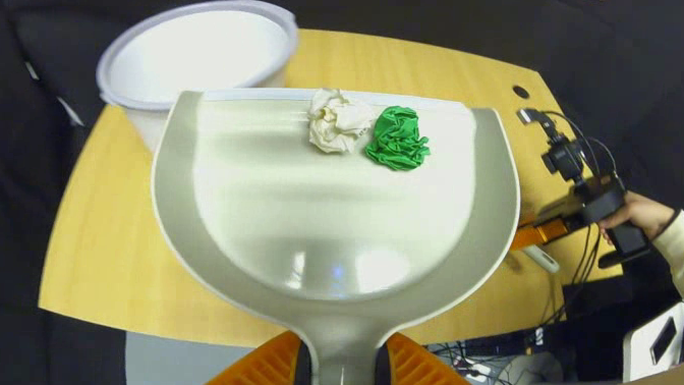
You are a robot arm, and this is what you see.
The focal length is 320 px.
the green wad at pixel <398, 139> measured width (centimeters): 4
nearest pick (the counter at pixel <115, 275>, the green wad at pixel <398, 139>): green wad
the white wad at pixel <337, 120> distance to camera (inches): 6
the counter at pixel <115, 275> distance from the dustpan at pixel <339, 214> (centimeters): 40
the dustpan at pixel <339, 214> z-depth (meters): 0.17
